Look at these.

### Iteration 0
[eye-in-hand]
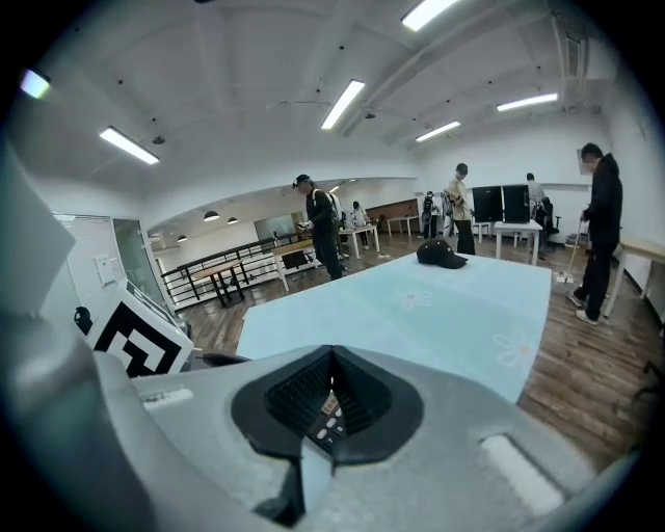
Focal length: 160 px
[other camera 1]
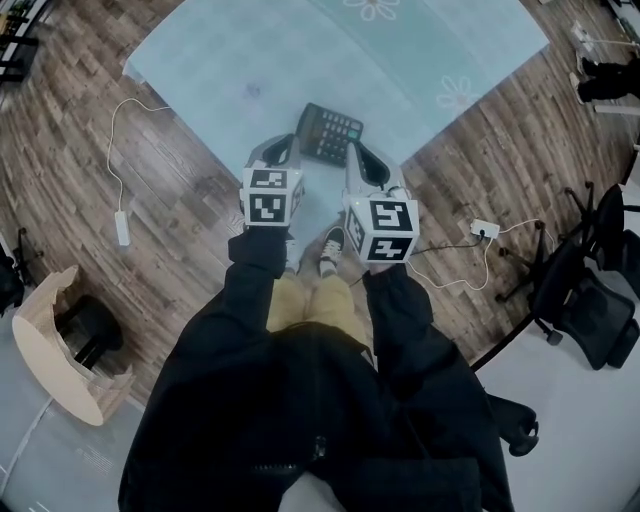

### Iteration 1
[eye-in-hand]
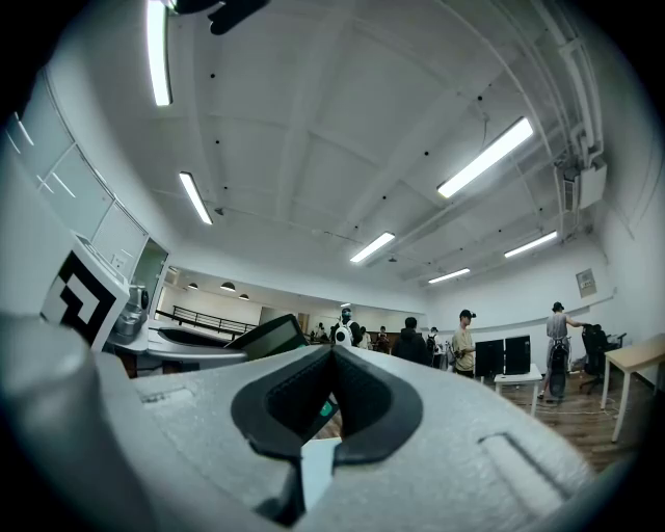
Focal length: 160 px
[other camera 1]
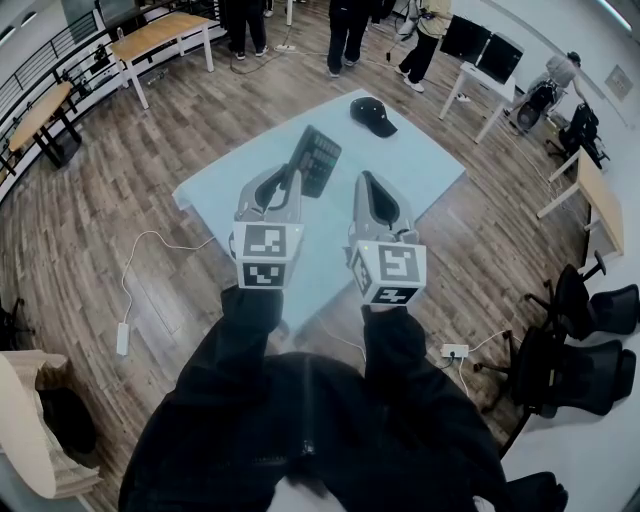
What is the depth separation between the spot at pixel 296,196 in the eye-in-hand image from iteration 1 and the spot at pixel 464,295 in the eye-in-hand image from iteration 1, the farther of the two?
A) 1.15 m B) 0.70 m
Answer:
A
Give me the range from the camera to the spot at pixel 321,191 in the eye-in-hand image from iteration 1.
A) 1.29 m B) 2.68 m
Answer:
B
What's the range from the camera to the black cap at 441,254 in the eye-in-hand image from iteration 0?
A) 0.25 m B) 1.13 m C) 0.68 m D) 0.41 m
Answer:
C
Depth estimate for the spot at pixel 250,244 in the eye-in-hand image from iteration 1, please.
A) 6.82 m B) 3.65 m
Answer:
B
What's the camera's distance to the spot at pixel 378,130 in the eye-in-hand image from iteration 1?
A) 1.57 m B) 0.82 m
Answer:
A
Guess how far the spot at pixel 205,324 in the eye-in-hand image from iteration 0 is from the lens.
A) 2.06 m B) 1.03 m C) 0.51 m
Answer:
A
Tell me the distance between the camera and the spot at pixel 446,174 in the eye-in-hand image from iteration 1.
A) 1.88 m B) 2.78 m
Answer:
A
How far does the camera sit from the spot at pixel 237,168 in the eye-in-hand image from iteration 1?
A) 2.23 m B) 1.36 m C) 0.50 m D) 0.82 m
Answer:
A
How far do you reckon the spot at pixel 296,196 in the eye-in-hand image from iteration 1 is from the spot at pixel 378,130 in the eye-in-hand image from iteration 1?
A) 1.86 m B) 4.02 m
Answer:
A
